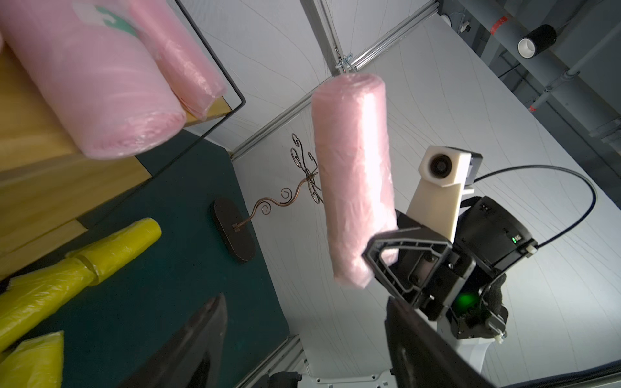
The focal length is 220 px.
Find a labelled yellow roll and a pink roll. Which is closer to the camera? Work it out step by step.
Labelled yellow roll: pixel (108, 253), depth ≈ 35.7 cm
Pink roll: pixel (352, 146), depth ≈ 12.5 cm
Comparison: 12.5 < 35.7
Closer to the camera: pink roll
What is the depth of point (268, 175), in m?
0.924
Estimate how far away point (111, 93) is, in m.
0.099
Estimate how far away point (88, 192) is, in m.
0.257
